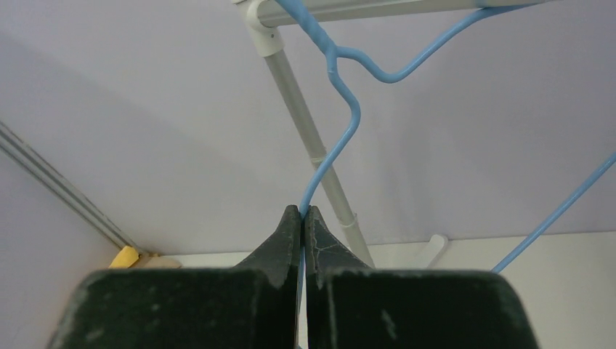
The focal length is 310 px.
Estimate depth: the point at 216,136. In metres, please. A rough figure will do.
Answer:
Approximately 0.59 m.
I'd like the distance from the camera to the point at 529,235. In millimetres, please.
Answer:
Approximately 563 mm.
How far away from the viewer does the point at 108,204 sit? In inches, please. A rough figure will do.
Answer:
It's roughly 32 in from the lens.
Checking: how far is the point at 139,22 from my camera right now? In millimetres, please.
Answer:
About 471 mm.
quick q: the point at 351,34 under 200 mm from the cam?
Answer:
no
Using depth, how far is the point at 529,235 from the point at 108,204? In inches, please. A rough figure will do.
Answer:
That's roughly 38 in.
